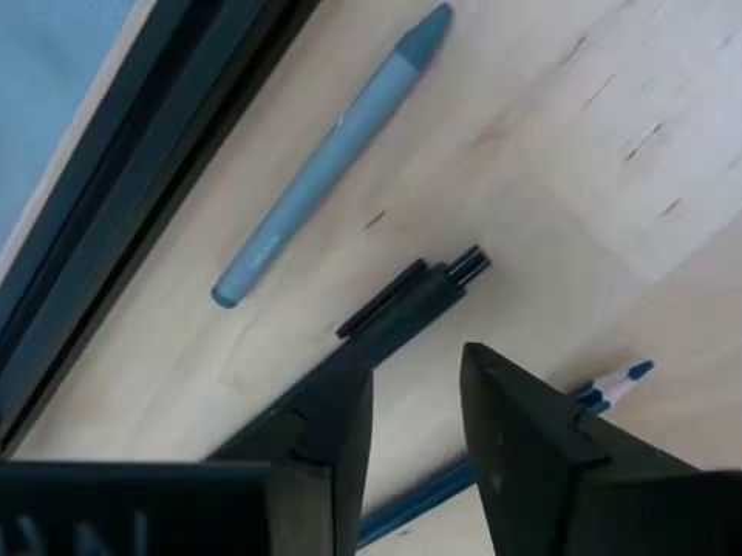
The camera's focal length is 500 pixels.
1. What's the z-distance of the slim black pen at (415, 294) from the camera in inches? A rough figure will do. Write numbers in words.
five inches
